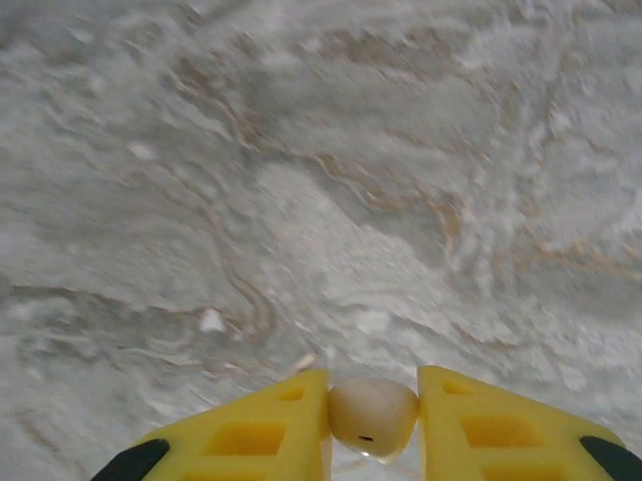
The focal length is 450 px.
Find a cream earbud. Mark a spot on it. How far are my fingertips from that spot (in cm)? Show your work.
Where the fingertips would meet: at (374, 390), depth ≈ 9.4 cm
Cream earbud: at (374, 411), depth ≈ 8.3 cm
Forward = object depth − fingertip depth = 8.3 − 9.4 = -1.1 cm
Right of the fingertips ≈ 0.0 cm
Down from the fingertips ≈ 0.0 cm
Total distance = √(forward² + right² + down²) = √((-1.1)² + 0.0² + 0.0²) = 1.1 cm
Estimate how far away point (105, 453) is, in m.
0.360
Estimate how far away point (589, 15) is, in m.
0.289
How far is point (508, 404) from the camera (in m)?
0.073
